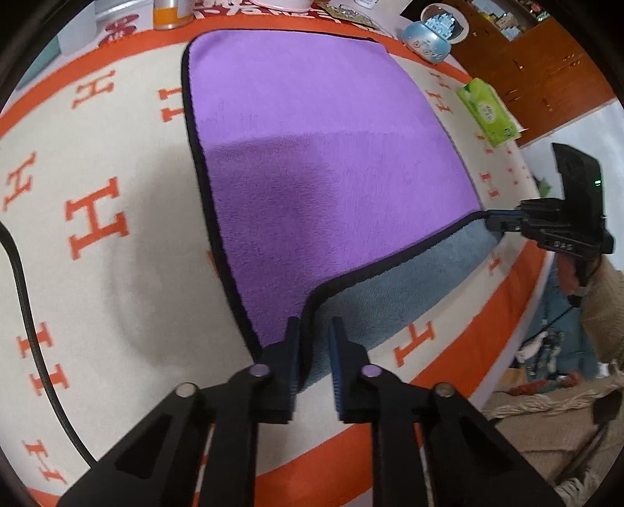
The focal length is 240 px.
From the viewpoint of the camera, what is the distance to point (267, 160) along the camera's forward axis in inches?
5.67

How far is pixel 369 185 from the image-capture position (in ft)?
0.557

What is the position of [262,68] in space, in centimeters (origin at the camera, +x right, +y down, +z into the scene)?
(-4.2, -17.3, 15.7)

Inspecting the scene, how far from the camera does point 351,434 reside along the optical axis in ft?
0.445

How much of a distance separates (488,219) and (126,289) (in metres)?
0.320

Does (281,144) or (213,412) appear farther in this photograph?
(281,144)

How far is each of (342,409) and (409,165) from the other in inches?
8.02

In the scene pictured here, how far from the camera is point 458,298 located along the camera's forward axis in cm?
19.4

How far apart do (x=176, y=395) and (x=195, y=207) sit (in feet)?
0.339

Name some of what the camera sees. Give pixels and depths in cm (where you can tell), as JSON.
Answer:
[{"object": "black cable", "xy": [24, 296]}, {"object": "purple towel", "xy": [320, 155], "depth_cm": 15.9}, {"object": "green tissue pack", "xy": [487, 111], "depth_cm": 28.6}, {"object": "blue snow globe", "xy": [433, 37]}]

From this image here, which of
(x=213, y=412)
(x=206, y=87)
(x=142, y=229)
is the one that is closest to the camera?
(x=213, y=412)

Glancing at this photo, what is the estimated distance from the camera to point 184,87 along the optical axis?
0.427ft

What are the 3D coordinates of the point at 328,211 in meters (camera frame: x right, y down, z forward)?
(0.012, -0.034, 0.153)

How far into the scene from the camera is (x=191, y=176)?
129 mm

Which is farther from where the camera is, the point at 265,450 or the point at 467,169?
the point at 467,169

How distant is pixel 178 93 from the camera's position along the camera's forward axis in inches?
5.18

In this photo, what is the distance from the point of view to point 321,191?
0.154 metres

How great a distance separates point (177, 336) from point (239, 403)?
0.072 meters
